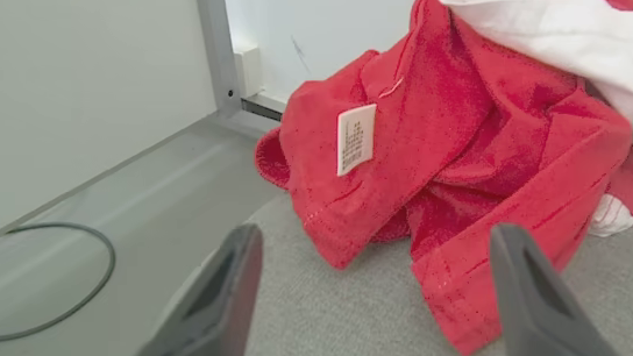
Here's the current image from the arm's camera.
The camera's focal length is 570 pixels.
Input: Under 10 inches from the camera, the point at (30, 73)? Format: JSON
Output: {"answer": false}
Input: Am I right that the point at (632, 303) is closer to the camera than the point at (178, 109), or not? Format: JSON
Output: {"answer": true}
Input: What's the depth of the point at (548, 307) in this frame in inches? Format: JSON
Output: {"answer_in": 3.2}
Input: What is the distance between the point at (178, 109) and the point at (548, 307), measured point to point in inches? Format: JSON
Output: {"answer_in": 35.7}
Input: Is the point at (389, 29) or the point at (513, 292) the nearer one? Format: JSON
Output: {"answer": "point at (513, 292)"}
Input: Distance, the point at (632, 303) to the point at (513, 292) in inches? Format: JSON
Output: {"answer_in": 7.6}
